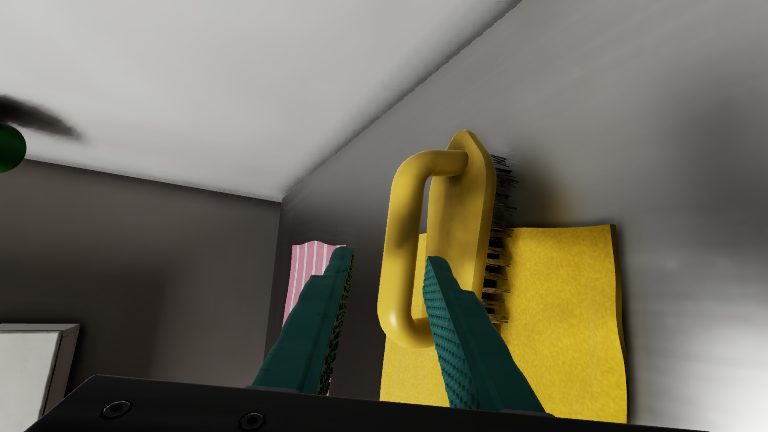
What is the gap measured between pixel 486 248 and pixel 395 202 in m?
0.07

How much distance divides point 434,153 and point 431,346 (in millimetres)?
125

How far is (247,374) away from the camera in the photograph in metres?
0.85

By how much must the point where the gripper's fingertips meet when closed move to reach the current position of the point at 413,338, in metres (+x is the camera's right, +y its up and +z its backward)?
(0.015, -0.043, -0.012)

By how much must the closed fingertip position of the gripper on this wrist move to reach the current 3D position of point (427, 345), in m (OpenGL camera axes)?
(0.025, -0.050, -0.018)

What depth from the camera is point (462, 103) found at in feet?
1.07

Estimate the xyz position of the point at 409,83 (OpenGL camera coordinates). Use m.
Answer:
(0.030, 0.154, -0.413)

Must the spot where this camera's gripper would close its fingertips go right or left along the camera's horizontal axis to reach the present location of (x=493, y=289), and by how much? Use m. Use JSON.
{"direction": "right", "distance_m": 0.070}

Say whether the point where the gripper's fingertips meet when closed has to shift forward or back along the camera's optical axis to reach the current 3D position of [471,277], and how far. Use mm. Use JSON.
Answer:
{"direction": "forward", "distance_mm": 21}

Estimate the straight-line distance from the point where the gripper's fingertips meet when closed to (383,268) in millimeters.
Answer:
23

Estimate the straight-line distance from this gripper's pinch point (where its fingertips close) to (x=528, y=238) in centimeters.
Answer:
9.9

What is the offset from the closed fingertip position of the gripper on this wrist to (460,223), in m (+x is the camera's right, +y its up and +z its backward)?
(0.050, 0.027, -0.038)

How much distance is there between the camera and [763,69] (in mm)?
152

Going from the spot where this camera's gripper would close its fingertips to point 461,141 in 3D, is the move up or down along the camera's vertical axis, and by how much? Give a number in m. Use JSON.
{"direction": "up", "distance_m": 0.086}

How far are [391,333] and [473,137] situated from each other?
0.474ft

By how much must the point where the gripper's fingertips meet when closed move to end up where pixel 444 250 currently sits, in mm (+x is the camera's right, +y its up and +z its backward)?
(40, 7, -48)

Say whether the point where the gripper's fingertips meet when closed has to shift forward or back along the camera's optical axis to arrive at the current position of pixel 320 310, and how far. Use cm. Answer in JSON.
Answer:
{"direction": "back", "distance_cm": 7.9}

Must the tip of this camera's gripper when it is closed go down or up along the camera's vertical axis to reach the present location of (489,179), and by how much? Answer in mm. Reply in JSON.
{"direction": "up", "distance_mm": 56}

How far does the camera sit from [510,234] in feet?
0.82

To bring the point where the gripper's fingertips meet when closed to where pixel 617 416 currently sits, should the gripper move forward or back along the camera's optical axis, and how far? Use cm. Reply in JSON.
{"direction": "back", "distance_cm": 3.1}
